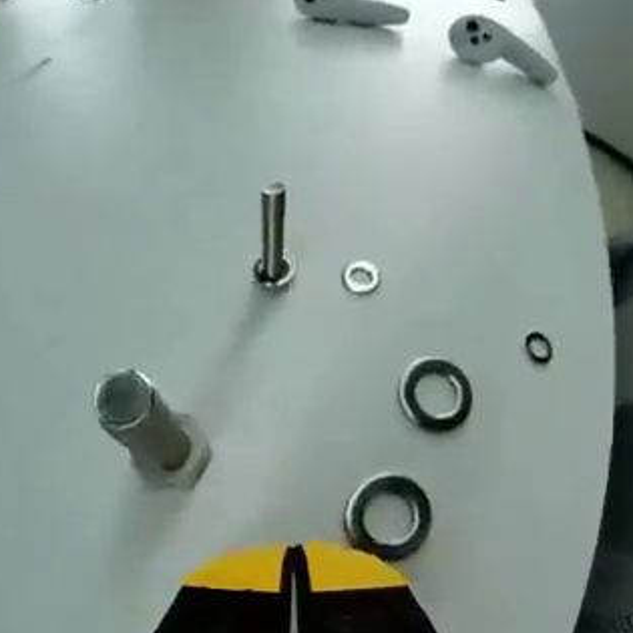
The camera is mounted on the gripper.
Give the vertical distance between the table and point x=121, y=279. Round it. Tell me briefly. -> Its height is 0 cm.
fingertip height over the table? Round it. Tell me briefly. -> The tips are 4 cm up.
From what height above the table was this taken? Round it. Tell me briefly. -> It's 17 cm up.
